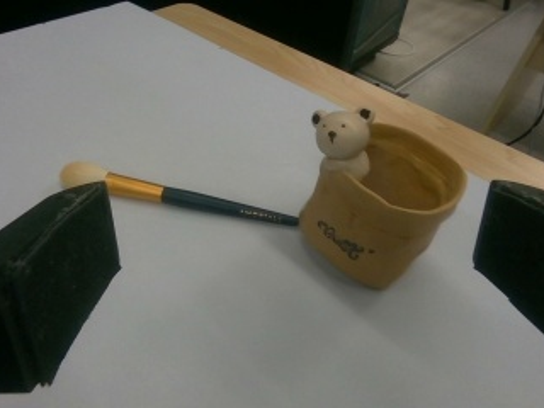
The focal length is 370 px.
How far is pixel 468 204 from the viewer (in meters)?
0.29

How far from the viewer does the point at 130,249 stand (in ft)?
0.81

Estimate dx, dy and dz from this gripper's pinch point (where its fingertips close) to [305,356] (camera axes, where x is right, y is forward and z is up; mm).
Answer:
(10, 91, -77)

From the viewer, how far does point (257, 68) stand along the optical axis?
419mm

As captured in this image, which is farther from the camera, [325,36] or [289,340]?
[325,36]

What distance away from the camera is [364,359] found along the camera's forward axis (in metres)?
0.20

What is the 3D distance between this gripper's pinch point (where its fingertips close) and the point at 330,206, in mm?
105

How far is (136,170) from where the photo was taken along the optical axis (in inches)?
11.70

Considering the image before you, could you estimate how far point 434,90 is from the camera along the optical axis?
180.7cm

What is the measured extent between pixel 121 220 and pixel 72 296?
0.673 ft

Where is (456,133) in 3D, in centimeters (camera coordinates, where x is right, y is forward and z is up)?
(19.3, 38.7, 7.4)

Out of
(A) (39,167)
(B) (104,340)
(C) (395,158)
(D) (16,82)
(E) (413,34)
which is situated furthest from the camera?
(E) (413,34)

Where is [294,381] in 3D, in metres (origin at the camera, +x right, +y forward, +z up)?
(0.012, 0.195, -0.094)

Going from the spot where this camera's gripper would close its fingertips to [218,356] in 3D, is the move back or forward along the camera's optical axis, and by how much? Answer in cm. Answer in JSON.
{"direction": "forward", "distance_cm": 8.9}

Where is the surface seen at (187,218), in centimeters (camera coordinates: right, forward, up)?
(-6.1, 26.6, -1.0)

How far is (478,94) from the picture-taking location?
1.81m

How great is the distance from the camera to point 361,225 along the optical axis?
203 mm

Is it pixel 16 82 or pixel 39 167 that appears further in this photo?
pixel 16 82

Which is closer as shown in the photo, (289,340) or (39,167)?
(289,340)

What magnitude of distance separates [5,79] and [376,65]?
74.07 inches

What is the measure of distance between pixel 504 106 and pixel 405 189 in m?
1.51

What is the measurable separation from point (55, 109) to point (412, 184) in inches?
12.80

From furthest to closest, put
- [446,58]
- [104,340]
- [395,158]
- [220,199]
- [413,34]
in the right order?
[413,34] > [446,58] > [220,199] > [395,158] > [104,340]

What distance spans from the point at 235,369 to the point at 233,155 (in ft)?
0.58

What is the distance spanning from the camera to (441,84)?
185.4cm

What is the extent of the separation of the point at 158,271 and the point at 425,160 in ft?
0.59

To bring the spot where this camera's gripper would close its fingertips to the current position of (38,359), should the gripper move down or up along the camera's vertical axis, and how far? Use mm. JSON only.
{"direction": "down", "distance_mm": 19}
